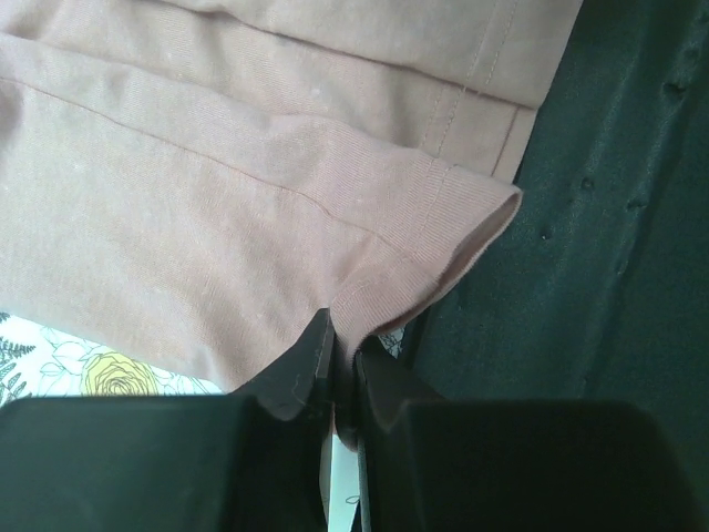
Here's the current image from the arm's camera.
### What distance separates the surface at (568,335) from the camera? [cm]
Close to 15.5 centimeters.

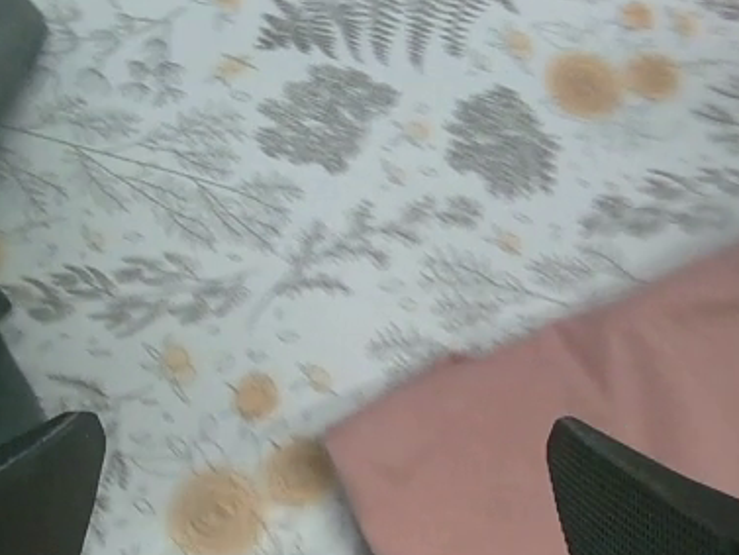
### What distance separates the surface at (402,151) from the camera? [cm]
Close to 38.9 centimeters.

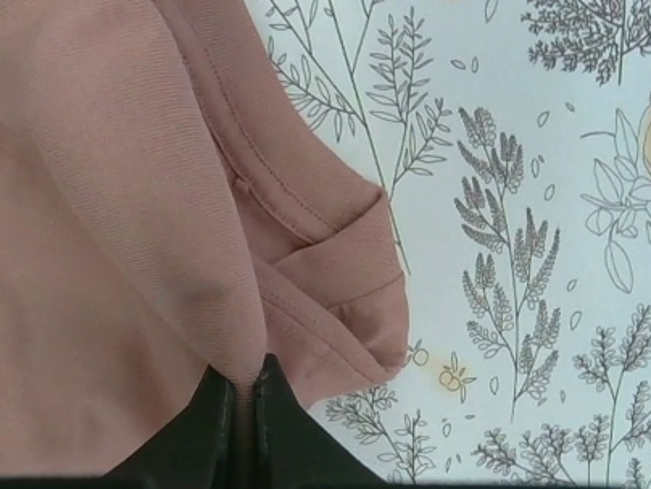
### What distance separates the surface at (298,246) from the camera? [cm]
Close to 20.0 centimeters.

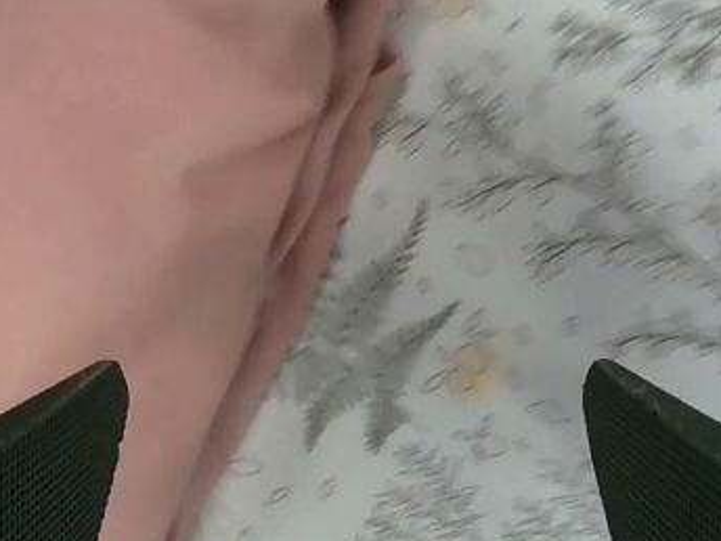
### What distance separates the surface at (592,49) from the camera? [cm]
Close to 20.2 centimeters.

